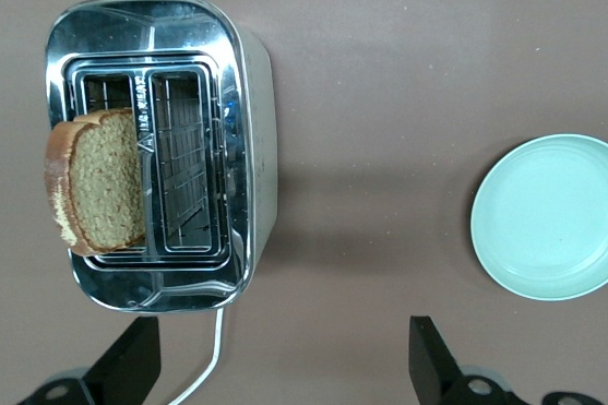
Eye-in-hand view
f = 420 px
If one sentence says the toaster is not left of centre and another says the toaster is not right of centre, which sentence is correct, the first or the second?
=> the second
To spot the toaster near the end of an edge-to-edge sweep of the photo, should the sweep begin at the left or right edge?
=> right
